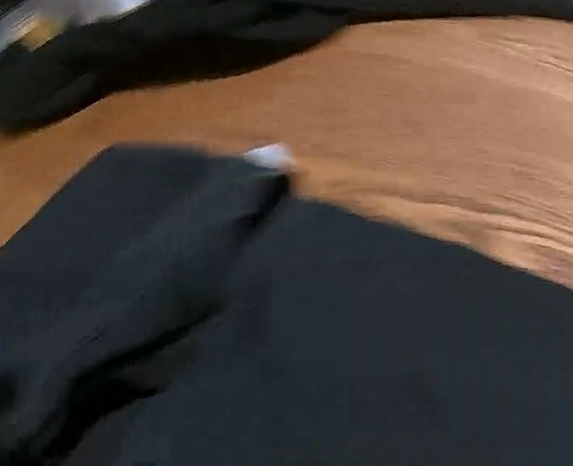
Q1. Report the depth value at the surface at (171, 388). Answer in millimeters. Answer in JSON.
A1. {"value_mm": 185}

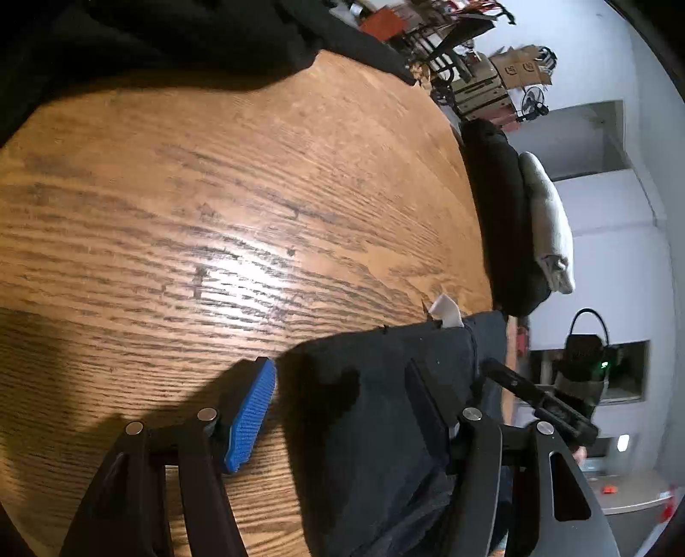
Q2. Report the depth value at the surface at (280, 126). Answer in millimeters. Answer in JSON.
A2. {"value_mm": 143}

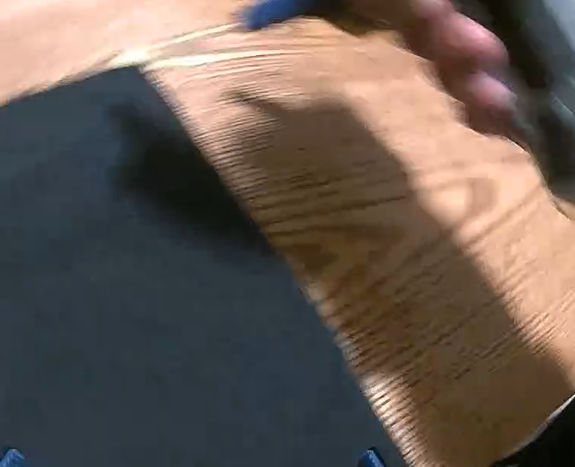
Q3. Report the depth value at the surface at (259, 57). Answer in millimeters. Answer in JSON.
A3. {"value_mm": 316}

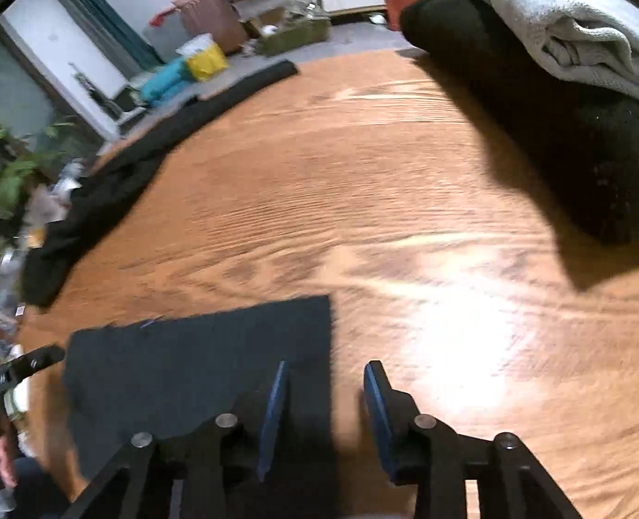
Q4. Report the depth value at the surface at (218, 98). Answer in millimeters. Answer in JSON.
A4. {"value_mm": 426}

